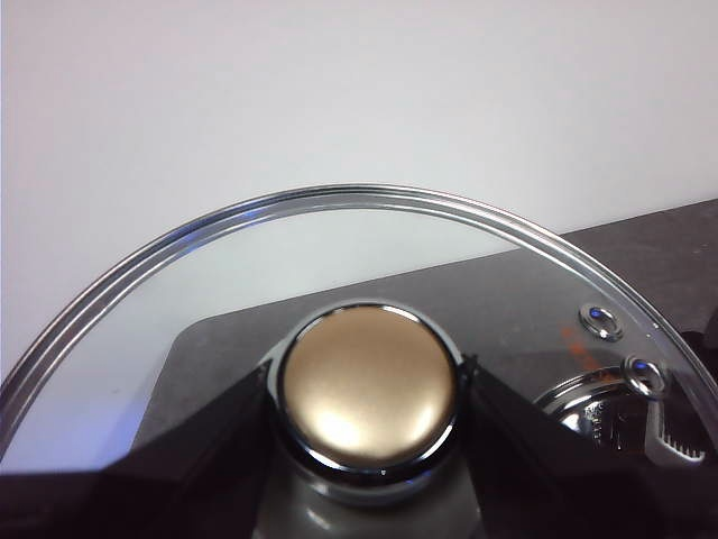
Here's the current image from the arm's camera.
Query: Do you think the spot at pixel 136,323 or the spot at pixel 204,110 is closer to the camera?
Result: I'd say the spot at pixel 204,110.
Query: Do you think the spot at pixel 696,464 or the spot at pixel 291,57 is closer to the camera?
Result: I'd say the spot at pixel 696,464.
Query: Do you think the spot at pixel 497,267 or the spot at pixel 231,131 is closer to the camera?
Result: I'd say the spot at pixel 231,131.
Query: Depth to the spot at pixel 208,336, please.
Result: 34.5 in.
